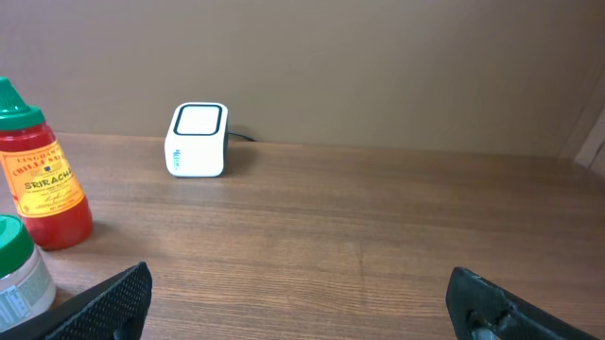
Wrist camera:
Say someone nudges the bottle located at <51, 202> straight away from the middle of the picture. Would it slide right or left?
left
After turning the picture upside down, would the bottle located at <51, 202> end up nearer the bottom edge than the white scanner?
no
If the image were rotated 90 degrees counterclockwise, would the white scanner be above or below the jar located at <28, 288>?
above
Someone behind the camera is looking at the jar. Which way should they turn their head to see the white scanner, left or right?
right
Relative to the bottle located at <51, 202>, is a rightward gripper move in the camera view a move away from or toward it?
away from
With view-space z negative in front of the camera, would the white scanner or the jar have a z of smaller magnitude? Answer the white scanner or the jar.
the jar
